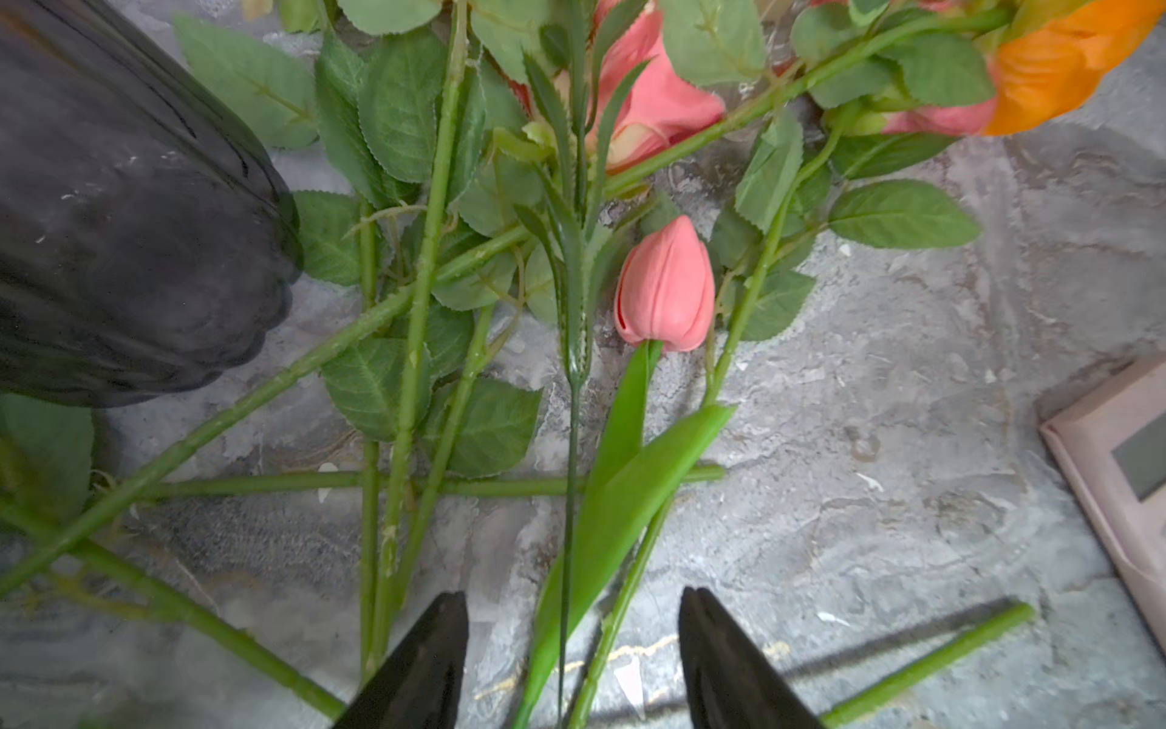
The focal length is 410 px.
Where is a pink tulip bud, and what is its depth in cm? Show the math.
Pixel: (665, 292)
Edges: (658, 339), (680, 216)
Span in the image = sqrt((680 - 658)**2 + (339 - 216)**2) = 125 px
Real span ~ 4.2 cm
Distance = focal length * real span / span in the image = 410 * 4.2 / 125 = 13.8 cm
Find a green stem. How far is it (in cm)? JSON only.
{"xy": [95, 555], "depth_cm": 12.1}
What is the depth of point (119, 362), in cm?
10.9
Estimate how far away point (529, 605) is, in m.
0.15
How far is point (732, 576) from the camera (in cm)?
15.8
